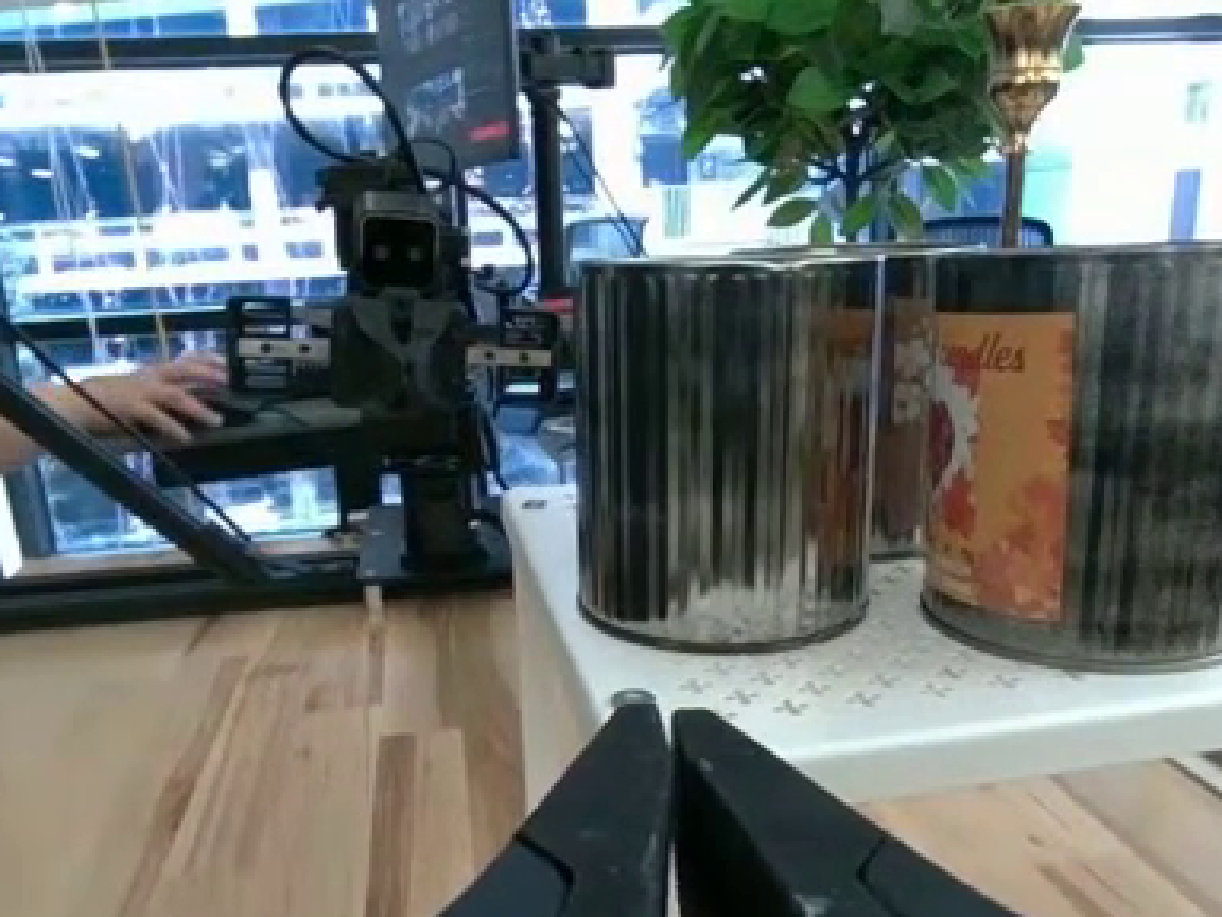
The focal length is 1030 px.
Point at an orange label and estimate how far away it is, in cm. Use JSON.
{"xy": [1004, 348], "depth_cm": 22.0}
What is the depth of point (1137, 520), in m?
0.214
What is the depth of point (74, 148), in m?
3.180
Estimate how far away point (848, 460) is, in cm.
24.1
